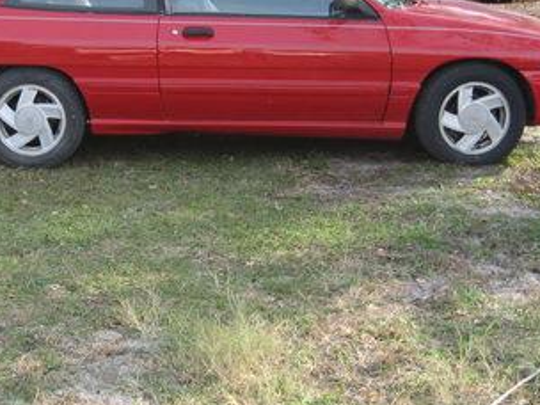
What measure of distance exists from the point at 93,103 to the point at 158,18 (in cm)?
62

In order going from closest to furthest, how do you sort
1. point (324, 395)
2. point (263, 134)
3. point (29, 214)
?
point (324, 395) < point (29, 214) < point (263, 134)

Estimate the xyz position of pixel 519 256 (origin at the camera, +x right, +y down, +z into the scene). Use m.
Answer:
(1.08, 0.23, 5.17)

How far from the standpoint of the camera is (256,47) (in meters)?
6.52

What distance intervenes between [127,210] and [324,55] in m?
1.51

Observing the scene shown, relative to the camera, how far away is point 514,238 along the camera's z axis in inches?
213

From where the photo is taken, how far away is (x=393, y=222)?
18.6ft

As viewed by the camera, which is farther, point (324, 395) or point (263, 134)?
point (263, 134)

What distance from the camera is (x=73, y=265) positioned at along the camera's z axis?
500 cm

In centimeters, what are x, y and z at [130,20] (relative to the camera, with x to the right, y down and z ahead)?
(-80, -104, 657)

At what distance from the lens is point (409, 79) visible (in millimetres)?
6621

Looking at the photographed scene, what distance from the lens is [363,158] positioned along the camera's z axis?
705 cm

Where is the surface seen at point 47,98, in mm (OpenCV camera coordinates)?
(-1302, -605, 6692)

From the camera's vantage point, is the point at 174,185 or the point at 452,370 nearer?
the point at 452,370

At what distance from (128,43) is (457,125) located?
195cm

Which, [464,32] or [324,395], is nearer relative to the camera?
[324,395]

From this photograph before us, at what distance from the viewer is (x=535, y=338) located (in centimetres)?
423

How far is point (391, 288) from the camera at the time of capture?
4752mm

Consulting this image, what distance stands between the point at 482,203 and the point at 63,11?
2607mm

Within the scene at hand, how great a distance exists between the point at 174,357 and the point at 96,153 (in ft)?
10.9

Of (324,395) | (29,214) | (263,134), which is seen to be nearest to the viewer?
(324,395)

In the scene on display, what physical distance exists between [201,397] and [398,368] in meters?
0.70

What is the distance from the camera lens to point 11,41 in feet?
21.5
